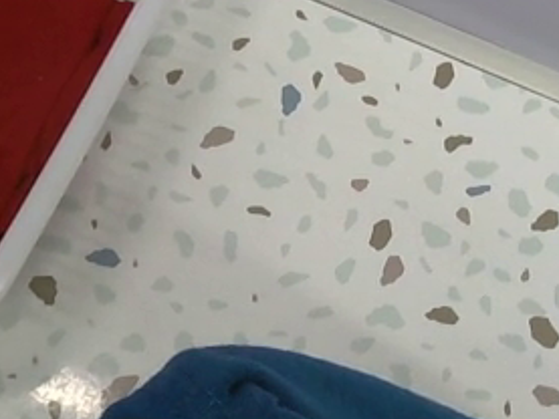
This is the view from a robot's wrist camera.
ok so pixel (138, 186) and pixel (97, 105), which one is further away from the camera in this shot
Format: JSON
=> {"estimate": "pixel (138, 186)"}
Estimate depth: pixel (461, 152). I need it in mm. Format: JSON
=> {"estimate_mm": 513}
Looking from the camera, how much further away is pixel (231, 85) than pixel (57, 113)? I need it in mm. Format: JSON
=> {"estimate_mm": 86}
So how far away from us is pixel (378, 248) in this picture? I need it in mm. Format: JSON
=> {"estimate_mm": 482}
